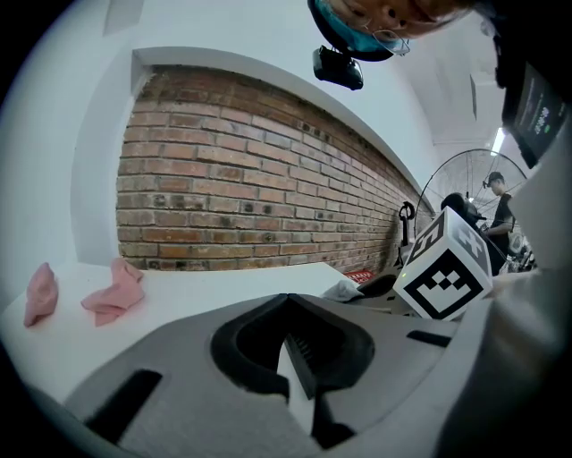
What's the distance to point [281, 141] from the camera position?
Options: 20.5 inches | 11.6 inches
20.5 inches
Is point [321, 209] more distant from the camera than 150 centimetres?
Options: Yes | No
No
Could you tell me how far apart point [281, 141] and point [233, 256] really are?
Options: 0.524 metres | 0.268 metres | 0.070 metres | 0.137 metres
0.524 metres
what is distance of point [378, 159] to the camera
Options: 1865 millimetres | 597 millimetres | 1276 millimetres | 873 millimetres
873 millimetres
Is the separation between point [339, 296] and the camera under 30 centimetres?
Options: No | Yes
Yes
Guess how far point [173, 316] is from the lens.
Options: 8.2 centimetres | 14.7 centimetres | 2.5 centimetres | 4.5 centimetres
14.7 centimetres
